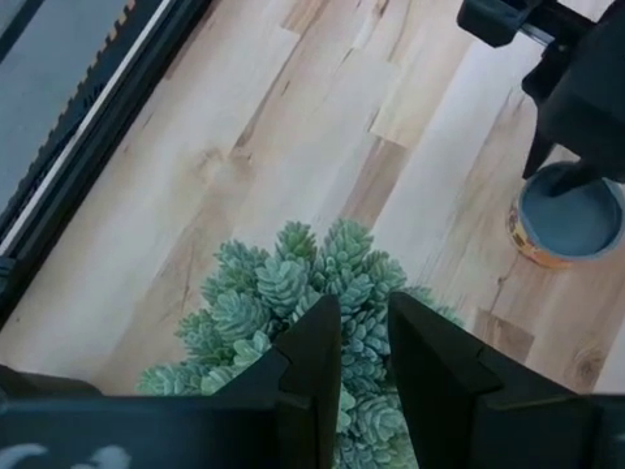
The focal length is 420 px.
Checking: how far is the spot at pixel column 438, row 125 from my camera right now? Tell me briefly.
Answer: Roughly 32.4 centimetres from the viewpoint.
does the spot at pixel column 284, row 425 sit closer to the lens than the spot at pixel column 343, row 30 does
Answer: Yes
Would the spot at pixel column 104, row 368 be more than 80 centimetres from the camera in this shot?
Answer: No
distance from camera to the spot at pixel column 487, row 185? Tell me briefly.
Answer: 30.6 centimetres from the camera.
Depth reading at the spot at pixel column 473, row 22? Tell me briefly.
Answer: Somewhere near 21.7 centimetres.
